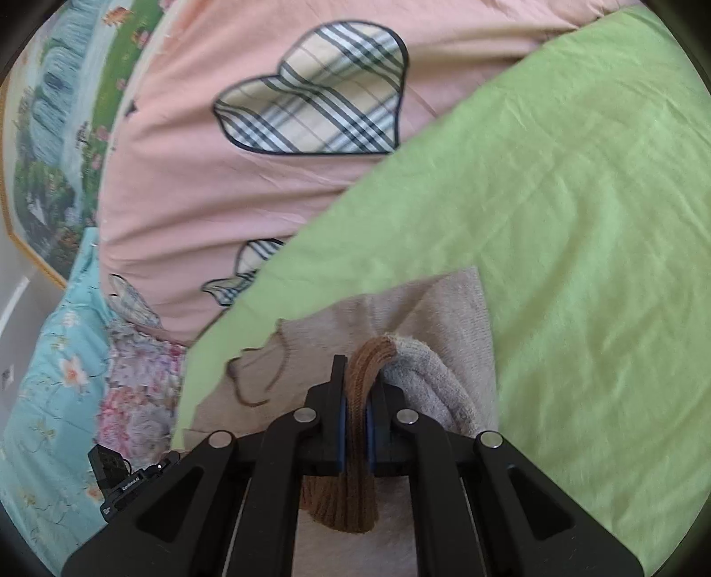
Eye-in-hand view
the pink cover at [200, 178] depth from viewpoint	274 millimetres
viewer distance to pixel [539, 96]	145 millimetres
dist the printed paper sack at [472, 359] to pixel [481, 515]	not in this picture
pixel [561, 384] camera depth	100 millimetres
